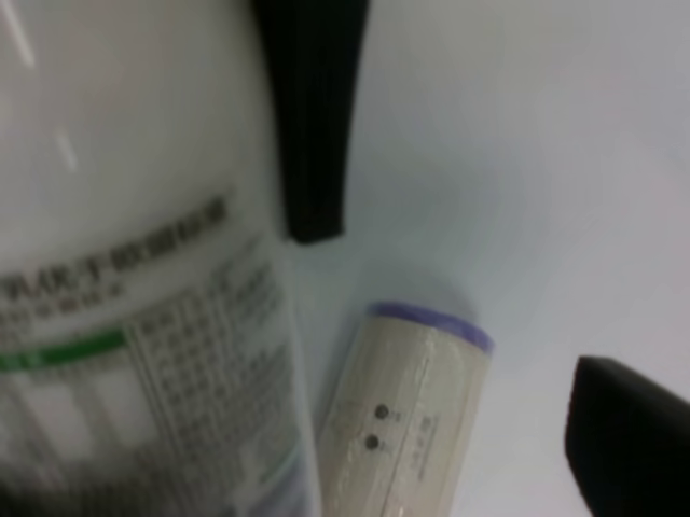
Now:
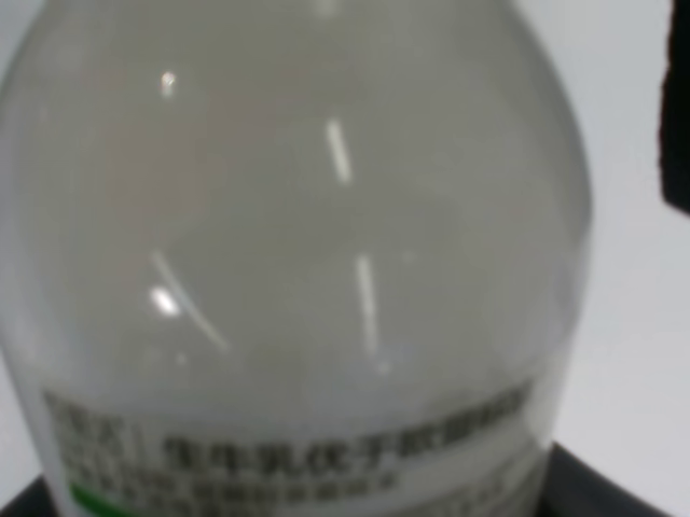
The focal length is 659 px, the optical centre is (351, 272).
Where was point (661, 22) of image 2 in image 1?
out of view
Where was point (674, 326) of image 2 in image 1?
[638, 267]
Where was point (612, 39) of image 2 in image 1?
out of view
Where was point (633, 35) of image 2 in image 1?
out of view
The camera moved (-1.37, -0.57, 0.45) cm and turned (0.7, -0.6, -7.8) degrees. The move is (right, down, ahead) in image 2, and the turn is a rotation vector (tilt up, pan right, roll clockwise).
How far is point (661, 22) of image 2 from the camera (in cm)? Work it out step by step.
In image 1: out of view, so can't triangulate
Depth ≈ 40.3 cm
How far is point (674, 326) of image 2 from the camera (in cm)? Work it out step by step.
In image 1: (638, 267)
Lens distortion: small
Corrected for the turn = (638, 267) rotated by (-0.7, 0.6, 7.8) degrees = (644, 315)
Parallax in x = 644 - 674 = -30 px
Pixels from centre = 644 - 351 = 293 px
Depth = (focal length * move right - pixels from centre * move ahead) / parallax = (659 * (-1.37) - 293 * 0.45) / (-30) = (-902.83 - 131.85) / (-30) = -1034.68 / (-30) = 34.5 cm
